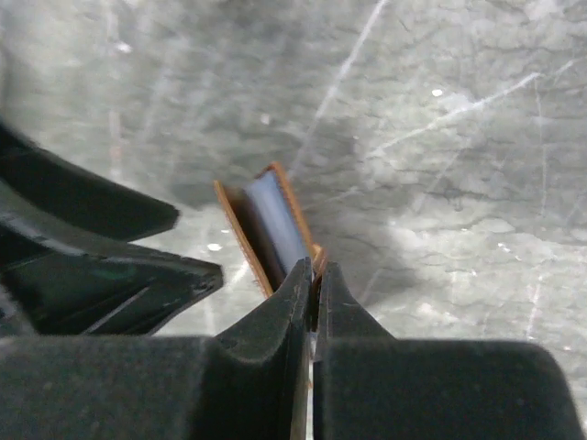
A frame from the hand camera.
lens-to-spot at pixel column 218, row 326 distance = 30cm
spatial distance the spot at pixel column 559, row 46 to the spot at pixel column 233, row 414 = 21cm
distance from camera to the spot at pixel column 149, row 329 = 19cm
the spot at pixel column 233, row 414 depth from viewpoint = 4cm
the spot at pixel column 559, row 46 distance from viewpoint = 17cm
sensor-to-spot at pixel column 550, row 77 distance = 17cm
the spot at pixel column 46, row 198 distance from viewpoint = 21cm
